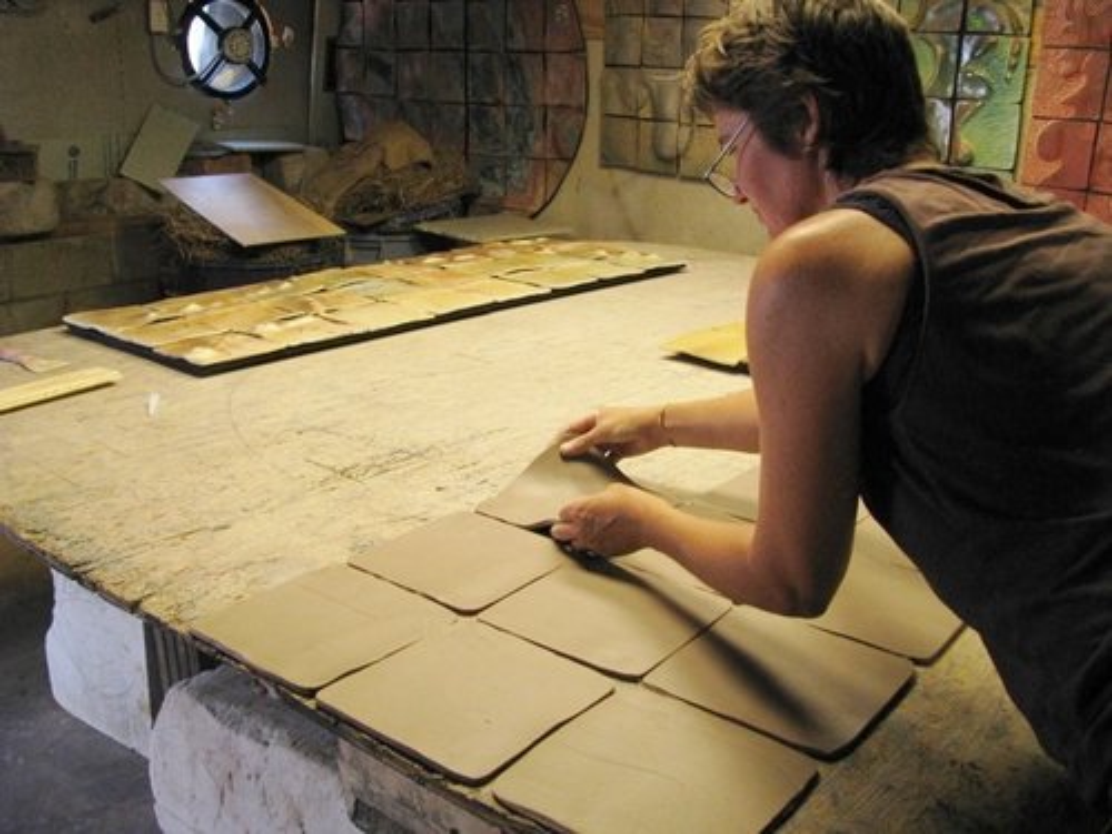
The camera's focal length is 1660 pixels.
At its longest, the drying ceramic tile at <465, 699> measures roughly 0.24 m.
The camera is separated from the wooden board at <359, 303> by 2.62 m.
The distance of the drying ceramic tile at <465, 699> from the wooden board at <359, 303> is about 1.34 m.
